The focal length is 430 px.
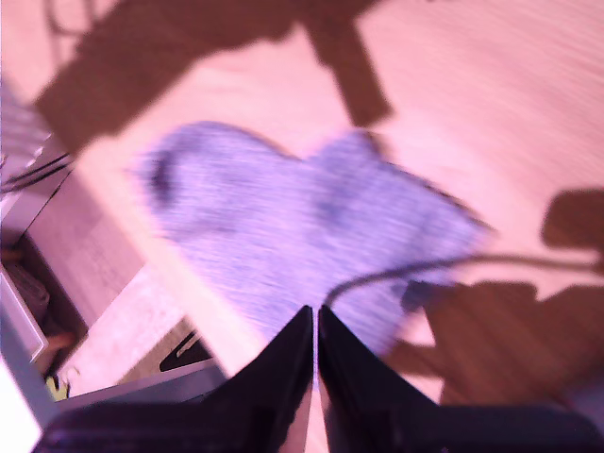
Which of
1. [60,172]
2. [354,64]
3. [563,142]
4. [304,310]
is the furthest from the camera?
[60,172]

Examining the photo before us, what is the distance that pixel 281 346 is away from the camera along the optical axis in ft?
0.333

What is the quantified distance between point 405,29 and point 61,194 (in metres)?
1.343

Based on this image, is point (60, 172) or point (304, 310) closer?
point (304, 310)

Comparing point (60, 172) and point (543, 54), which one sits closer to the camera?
point (543, 54)

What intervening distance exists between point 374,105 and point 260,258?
98 millimetres

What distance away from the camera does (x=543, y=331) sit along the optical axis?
18.6 centimetres

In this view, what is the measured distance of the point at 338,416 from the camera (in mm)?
93

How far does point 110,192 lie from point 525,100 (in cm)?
24.1

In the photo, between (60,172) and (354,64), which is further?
(60,172)

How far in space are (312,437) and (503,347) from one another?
10.6cm

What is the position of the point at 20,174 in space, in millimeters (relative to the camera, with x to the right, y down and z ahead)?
(-779, -148, 1160)

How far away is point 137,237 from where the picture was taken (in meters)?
0.268

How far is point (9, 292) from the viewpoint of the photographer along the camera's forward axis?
1.246 m

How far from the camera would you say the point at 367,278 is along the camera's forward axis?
0.200m

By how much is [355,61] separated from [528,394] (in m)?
0.176

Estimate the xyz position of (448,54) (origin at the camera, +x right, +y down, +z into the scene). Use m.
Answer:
(0.066, -0.082, 0.202)

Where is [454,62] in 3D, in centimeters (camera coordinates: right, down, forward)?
(6.8, -7.8, 20.1)

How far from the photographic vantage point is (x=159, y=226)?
0.258m

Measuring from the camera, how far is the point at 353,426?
0.079m

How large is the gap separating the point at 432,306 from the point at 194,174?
5.84 inches

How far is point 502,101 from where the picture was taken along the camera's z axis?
19.4 cm

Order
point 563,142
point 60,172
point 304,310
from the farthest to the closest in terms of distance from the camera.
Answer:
point 60,172
point 563,142
point 304,310
